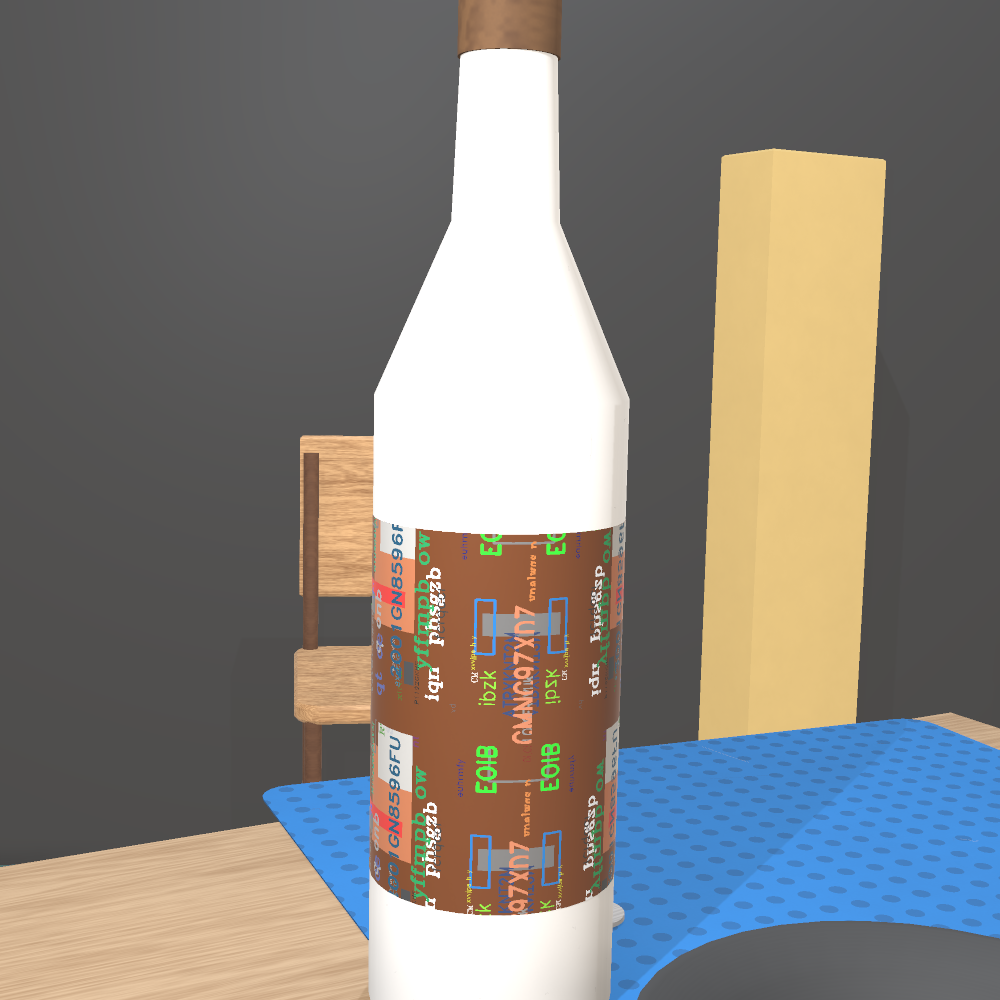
<question>What's the depth to the spot at pixel (87,640) in centimetres?</question>
<answer>274</answer>
<question>I'd like the distance from the camera to the bottle at (498,572). [centimetres]</question>
<answer>40</answer>
<question>From where this photo was taken, how far away is the spot at pixel (423,259) in centimetres?</question>
<answer>274</answer>
<question>The spot at pixel (708,729) is how far from the camera in centimetres?</question>
<answer>273</answer>
<question>Tell me how far into the scene the spot at pixel (835,657) sits, measured from the camera. [centimetres]</question>
<answer>271</answer>
